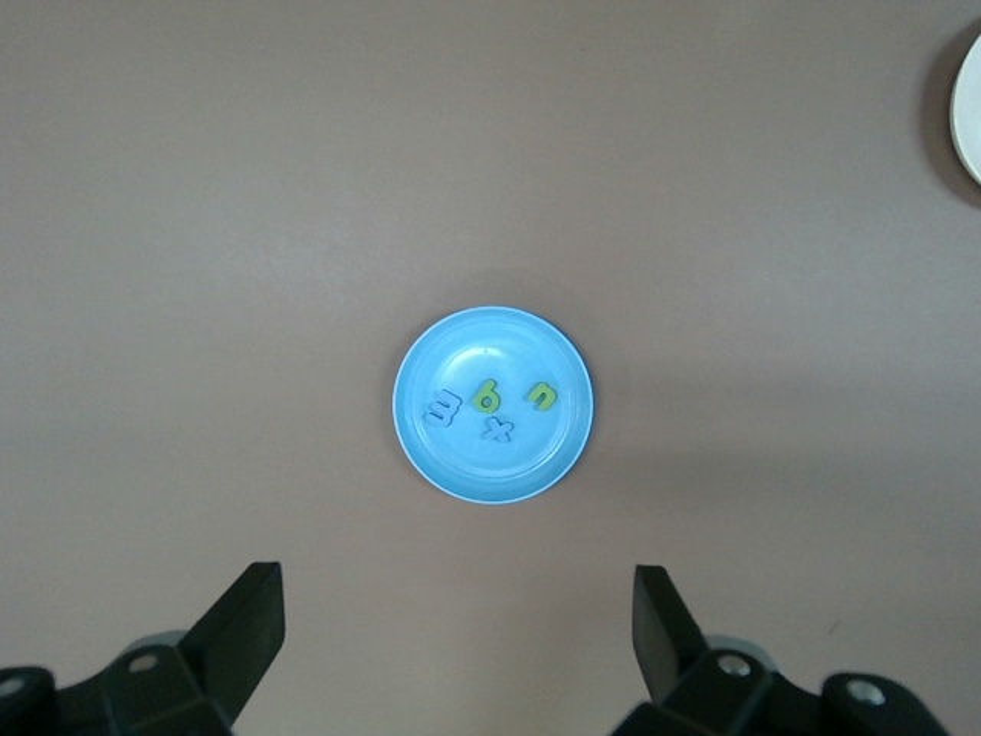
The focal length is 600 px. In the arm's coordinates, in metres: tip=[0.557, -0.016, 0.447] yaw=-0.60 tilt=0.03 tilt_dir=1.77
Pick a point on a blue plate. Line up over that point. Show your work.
Blue plate: at (492, 399)
Spot straight below the gripper: (495, 405)
Offset right in the picture ≈ -0.003 m
Offset up in the picture ≈ 0.006 m
Picture right, in the arm's axes = (cos(yaw), sin(yaw)) = (cos(-0.60), sin(-0.60)) = (0.825, -0.565)
Picture up, in the arm's axes = (-sin(yaw), cos(yaw)) = (0.565, 0.825)
Move = offset right × picture right + offset up × picture up = -0.003 × (0.825, -0.565) + 0.006 × (0.565, 0.825) = (0.001, 0.007) m
New position = tip + move = (0.557, -0.016) + (0.001, 0.007) = (0.558, -0.009) m
Distance to move = √(0.001² + 0.007²) = 0.007 m
Lined up before the move (within 0.02 m)? 0.007 < 0.02, so yes
